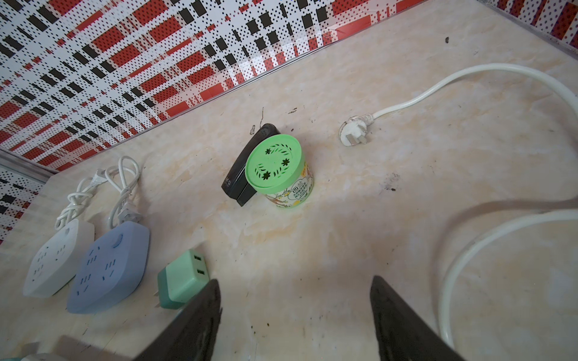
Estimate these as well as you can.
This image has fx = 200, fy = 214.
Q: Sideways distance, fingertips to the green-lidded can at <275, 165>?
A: Just about 1.5 centimeters to the left.
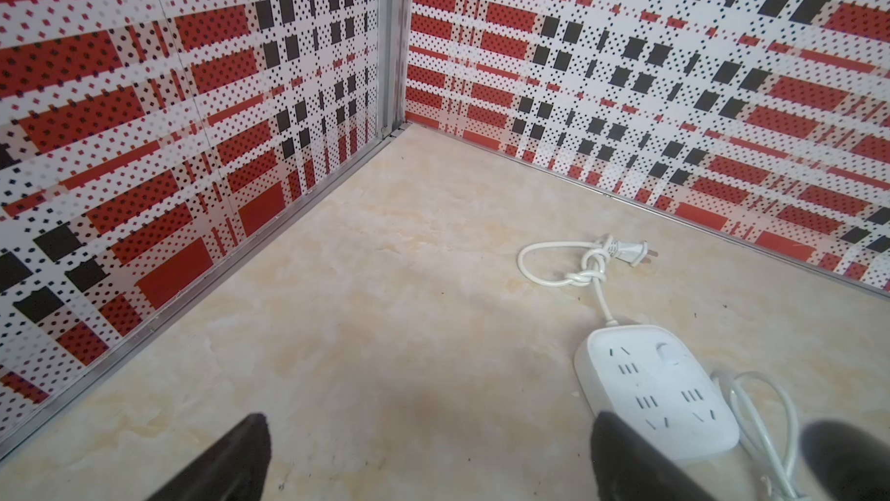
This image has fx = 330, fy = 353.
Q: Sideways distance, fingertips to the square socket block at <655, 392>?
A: Just about 17.9 centimeters to the right.
